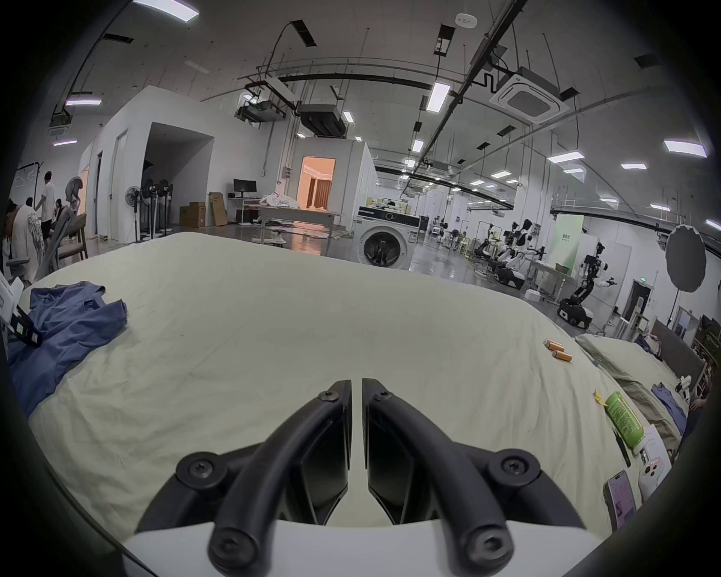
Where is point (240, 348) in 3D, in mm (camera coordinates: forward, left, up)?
(305, 197, -97)

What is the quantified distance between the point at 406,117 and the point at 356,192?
4.10 m

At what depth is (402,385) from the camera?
0.987 ft

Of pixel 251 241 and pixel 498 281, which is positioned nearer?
pixel 251 241

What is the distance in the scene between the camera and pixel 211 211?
14.313 feet

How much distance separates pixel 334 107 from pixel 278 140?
215.6cm

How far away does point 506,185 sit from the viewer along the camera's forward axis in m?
6.46

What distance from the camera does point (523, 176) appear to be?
16.246 ft

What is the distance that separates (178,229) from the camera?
12.184 ft

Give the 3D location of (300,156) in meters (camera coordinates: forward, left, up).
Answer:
(6.101, 2.006, 4.430)

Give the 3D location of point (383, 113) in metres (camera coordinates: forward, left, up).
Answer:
(6.534, -0.897, 6.931)

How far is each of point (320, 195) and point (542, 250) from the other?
24.501ft

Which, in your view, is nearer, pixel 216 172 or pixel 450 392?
pixel 450 392

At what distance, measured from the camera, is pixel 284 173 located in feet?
19.57

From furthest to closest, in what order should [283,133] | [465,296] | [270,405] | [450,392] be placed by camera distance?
1. [283,133]
2. [465,296]
3. [450,392]
4. [270,405]

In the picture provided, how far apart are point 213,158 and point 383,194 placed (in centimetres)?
584.9

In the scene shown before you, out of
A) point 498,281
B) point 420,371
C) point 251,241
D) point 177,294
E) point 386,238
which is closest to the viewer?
point 420,371

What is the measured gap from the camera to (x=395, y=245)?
2040mm

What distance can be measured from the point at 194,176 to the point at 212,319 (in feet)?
20.05

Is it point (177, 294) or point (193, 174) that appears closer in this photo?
point (177, 294)

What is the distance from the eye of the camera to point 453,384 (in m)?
0.31

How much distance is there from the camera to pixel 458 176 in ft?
23.27

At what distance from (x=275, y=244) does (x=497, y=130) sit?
854.8 centimetres
